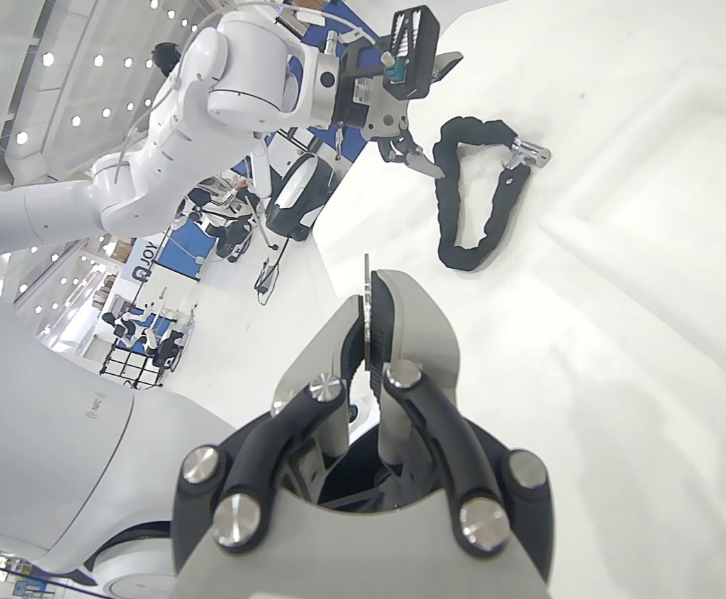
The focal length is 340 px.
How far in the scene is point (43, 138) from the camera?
13.914 ft

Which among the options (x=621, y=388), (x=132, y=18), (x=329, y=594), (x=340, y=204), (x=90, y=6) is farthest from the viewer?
(x=132, y=18)

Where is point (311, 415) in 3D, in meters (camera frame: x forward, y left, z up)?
(0.079, 0.011, -0.027)

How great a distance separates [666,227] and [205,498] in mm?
329

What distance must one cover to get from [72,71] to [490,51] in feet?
19.83

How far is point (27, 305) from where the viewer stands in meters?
4.55

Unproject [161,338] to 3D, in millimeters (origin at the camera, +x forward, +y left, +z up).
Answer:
(4105, 2488, -500)

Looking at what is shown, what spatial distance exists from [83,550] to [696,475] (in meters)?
0.53

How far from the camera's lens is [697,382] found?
198 mm

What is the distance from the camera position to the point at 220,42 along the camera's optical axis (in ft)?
0.98

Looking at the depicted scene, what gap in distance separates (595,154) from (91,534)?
0.65m

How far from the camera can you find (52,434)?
0.33m

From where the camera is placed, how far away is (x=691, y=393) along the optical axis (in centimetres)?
19.7

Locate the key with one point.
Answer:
(367, 265)

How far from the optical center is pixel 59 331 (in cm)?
472.9

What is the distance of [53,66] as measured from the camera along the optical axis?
3.79 meters

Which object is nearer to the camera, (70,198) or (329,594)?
(329,594)

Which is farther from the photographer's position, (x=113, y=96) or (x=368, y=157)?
(x=113, y=96)
